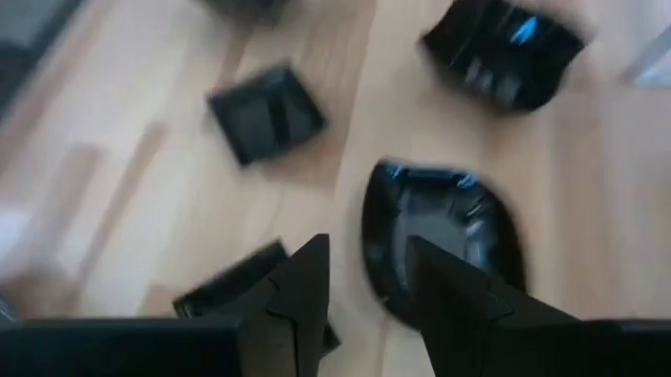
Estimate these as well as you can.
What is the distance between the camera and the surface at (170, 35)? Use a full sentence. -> The surface at (170, 35) is at a depth of 26.3 cm.
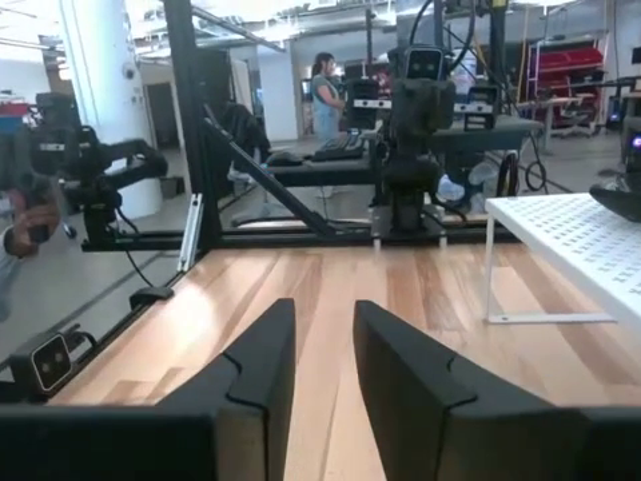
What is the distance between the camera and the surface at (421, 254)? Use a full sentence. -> The surface at (421, 254) is at a depth of 71.3 cm.
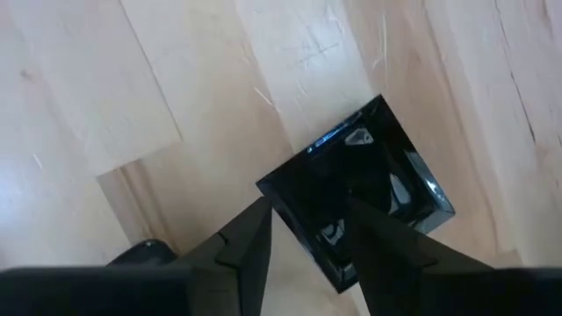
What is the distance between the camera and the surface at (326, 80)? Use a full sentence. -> The surface at (326, 80) is at a depth of 12.9 cm.
